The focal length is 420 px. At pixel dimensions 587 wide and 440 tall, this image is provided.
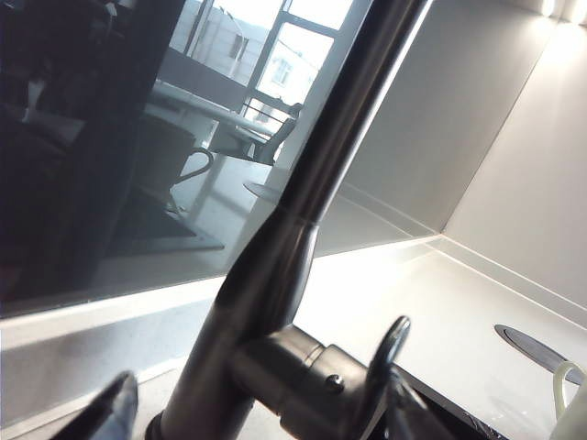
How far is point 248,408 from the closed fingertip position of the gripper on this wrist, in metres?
0.136

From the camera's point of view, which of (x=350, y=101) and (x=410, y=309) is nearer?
(x=350, y=101)

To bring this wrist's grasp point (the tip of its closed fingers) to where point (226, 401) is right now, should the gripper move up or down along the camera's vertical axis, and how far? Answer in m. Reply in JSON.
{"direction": "down", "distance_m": 0.052}

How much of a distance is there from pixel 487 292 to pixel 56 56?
1101 mm

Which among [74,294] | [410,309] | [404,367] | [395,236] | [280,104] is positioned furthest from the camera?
[395,236]

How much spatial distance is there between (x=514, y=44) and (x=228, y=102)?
82.1 cm

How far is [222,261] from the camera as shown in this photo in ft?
1.071

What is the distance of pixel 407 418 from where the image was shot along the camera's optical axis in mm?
82

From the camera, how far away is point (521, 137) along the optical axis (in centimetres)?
117.8

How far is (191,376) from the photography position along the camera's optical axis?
0.213 m

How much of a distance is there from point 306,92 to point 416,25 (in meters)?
0.137

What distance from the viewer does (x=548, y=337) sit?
0.867 metres

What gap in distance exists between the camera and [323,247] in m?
0.519

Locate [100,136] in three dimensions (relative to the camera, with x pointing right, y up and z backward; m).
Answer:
(-0.091, 0.039, -0.189)

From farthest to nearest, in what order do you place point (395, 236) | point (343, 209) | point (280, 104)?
point (395, 236) > point (343, 209) > point (280, 104)

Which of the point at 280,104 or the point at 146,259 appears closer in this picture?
the point at 146,259

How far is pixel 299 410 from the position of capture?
0.182 meters

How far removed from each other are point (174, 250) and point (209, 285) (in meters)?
0.048

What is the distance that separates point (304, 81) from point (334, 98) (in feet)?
0.407

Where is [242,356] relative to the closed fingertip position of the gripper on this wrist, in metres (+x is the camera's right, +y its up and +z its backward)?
(-0.019, -0.027, -0.106)

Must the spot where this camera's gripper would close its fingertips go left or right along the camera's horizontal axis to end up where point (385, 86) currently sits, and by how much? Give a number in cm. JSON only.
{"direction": "right", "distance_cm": 4.8}

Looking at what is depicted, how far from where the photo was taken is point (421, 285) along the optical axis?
2.755ft

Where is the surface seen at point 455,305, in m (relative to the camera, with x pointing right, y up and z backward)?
(0.298, -0.164, -0.810)

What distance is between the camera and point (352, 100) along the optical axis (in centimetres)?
18.8

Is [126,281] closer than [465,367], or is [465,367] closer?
[126,281]

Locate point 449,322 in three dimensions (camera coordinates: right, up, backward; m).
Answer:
(0.244, -0.166, -0.686)

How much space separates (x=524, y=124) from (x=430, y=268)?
50.3 centimetres
